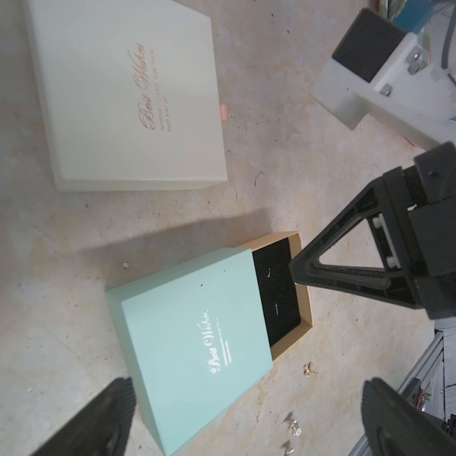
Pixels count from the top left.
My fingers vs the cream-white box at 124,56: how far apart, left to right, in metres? left 0.058
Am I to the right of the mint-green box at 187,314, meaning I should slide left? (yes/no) yes
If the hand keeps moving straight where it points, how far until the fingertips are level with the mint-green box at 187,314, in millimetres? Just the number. 53
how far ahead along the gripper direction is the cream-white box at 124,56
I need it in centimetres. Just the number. 9.1
